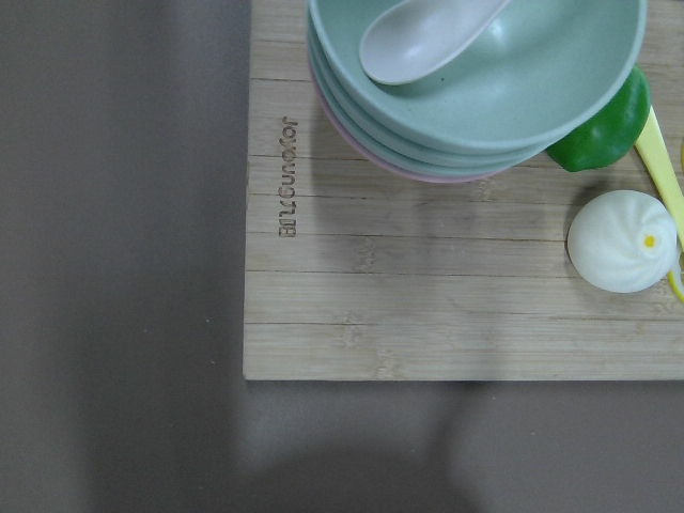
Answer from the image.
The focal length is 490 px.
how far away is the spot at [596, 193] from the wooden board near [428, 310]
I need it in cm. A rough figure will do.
Just about 13 cm.
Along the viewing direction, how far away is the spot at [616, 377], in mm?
Maybe 306 mm.
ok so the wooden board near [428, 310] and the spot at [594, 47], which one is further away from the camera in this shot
The wooden board near [428, 310] sits farther back.
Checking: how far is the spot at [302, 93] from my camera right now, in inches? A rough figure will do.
Depth: 11 in.
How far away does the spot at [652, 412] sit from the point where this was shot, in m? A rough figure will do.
Its depth is about 0.32 m.
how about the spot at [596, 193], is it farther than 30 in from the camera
No
